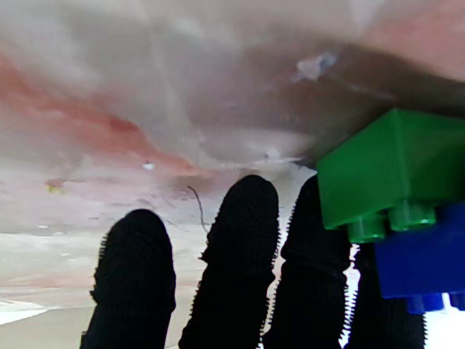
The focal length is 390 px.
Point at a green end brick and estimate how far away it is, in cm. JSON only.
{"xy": [415, 149], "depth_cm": 7.8}
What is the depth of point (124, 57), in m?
0.062
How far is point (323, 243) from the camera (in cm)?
10.5
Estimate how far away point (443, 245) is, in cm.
8.3
